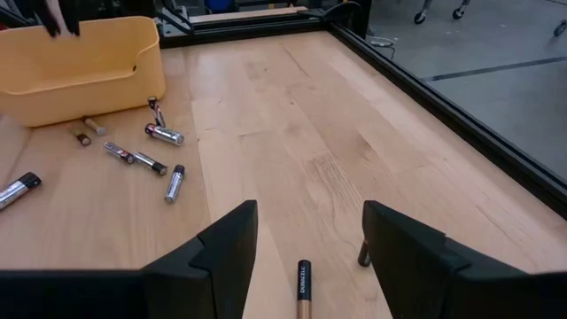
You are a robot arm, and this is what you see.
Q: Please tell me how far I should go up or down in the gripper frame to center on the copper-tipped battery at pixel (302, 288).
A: The gripper should go 0.103 m down.
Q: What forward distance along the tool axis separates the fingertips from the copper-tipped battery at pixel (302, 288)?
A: Around 0.066 m forward.
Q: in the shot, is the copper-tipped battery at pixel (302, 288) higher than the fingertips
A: No.
